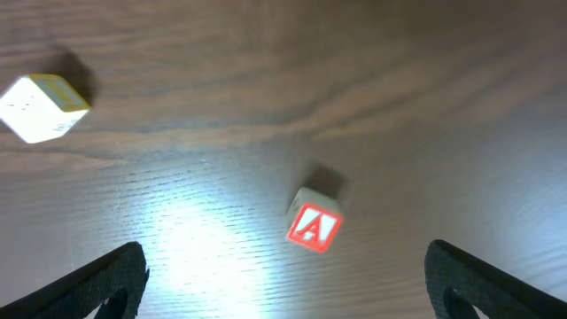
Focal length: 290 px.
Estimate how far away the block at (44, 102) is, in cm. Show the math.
True size ≈ 4.3 cm
Edge pixels: (15, 132), (66, 81)
Size in the image = √((66 - 15)² + (132 - 81)²) = 72 px
Depth = focal length · true size / size in the image = 290 · 4.3 / 72 = 17.3 cm
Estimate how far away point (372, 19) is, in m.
0.190
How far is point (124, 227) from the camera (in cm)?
22.3
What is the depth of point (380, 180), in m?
0.219
